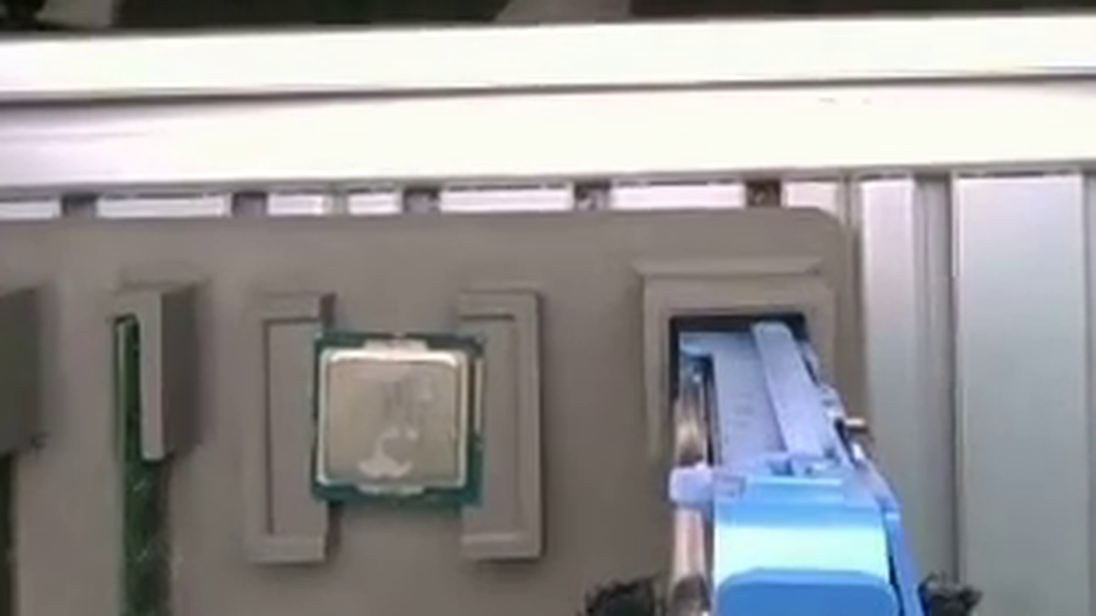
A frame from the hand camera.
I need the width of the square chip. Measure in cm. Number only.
3.5
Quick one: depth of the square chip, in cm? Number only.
30.0
